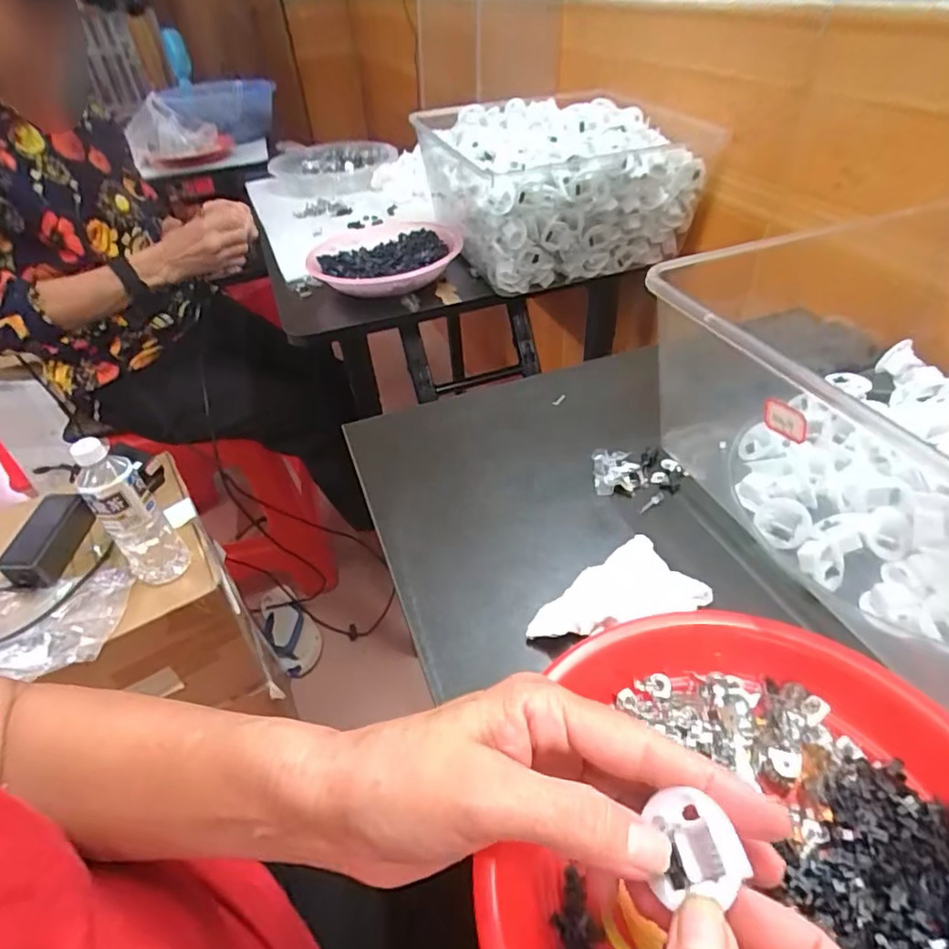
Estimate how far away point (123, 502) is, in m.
0.668
